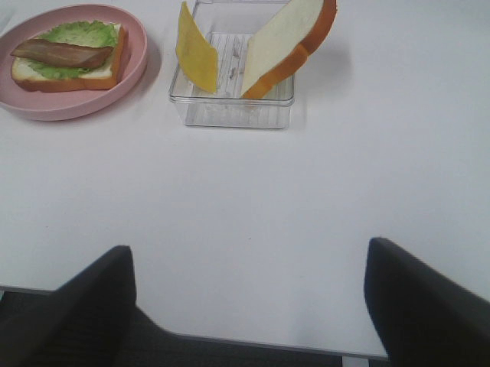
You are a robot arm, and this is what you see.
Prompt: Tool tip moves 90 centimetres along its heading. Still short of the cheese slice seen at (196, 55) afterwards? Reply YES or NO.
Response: NO.

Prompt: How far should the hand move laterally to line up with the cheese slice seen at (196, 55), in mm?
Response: Close to 50 millimetres to the left.

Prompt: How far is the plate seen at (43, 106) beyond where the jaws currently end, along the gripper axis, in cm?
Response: That'd be 36.6 centimetres.

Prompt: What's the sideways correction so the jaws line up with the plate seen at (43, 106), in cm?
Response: It comes to 23.5 centimetres to the left.

